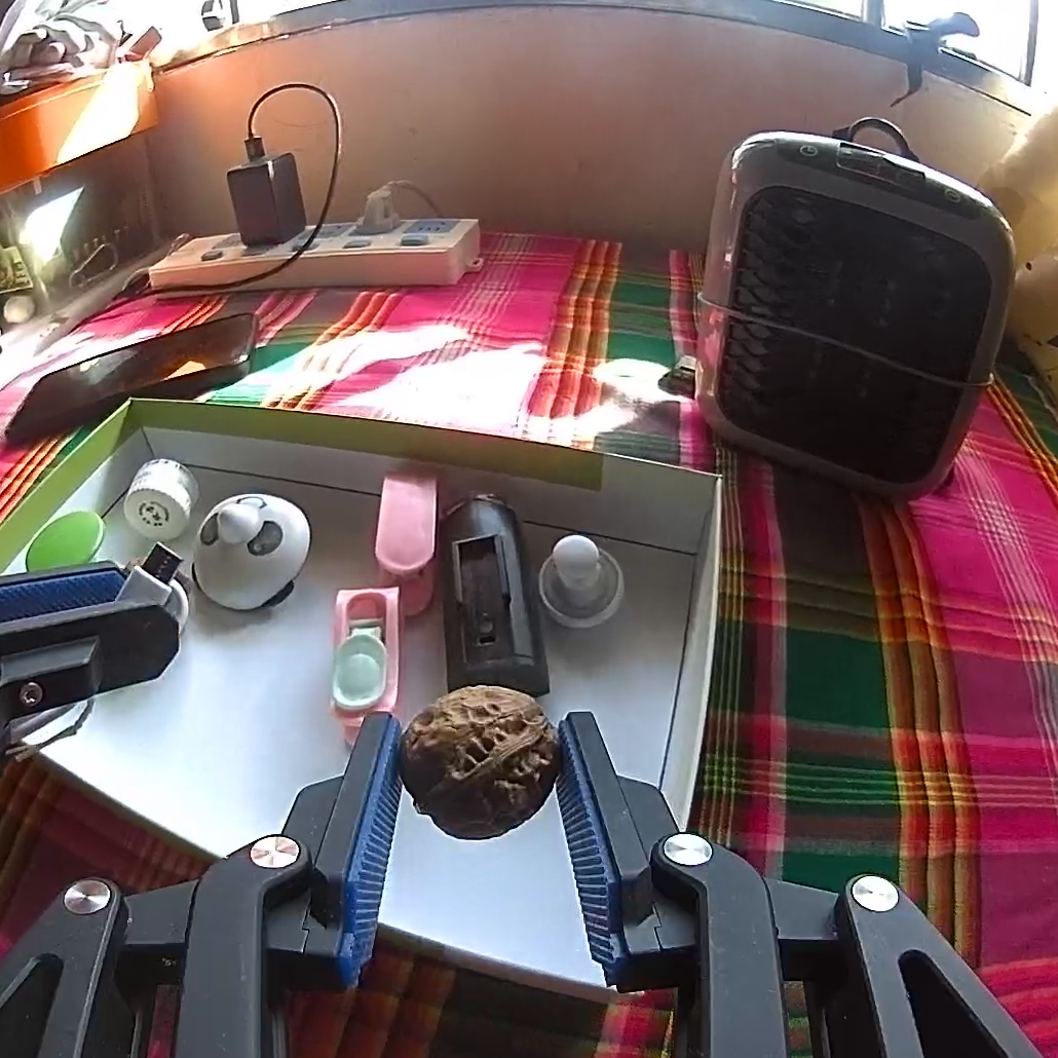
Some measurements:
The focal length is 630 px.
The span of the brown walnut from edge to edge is 2.9 centimeters.
